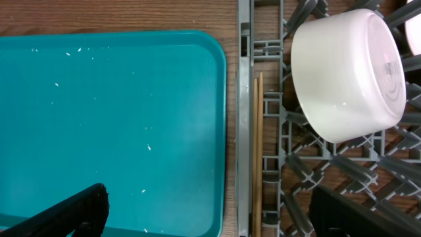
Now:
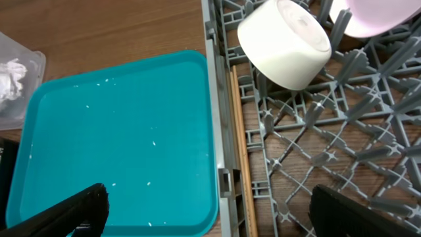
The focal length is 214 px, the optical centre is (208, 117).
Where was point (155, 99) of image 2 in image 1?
[150, 91]
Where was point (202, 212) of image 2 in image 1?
[204, 226]
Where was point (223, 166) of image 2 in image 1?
[247, 236]
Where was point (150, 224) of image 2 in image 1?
[146, 231]
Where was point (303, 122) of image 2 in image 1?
[330, 157]
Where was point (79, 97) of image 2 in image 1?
[43, 69]
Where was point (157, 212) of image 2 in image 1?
[155, 221]
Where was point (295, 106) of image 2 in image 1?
hidden
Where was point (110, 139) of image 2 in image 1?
[93, 134]
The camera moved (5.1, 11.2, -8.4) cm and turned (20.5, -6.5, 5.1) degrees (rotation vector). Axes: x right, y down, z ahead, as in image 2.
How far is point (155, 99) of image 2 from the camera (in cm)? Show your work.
In image 1: (150, 91)
Lens distortion: small
Corrected for the turn = (150, 91) rotated by (-20.5, 6.5, -5.1) degrees = (176, 173)
Disparity in y = 173 − 99 = 74 px
Pixels from centre = 173 − 117 = 56 px
Depth = (focal length × move down − pixels from centre × move ahead) / disparity = (214 × 11.2 − 56 × (-8.4)) / 74 = (2396.8 − (-470.4)) / 74 = 2867.2 / 74 = 38.7 cm
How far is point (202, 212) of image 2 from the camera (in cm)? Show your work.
In image 1: (204, 226)
Lens distortion: small
Corrected for the turn = (204, 226) rotated by (-20.5, 6.5, -5.1) degrees = (248, 351)
Disparity in y = 351 − 212 = 139 px
Pixels from centre = 351 − 117 = 234 px
Depth = (focal length × move down − pixels from centre × move ahead) / disparity = (214 × 11.2 − 234 × (-8.4)) / 139 = (2396.8 − (-1965.6)) / 139 = 4362.4 / 139 = 31.4 cm
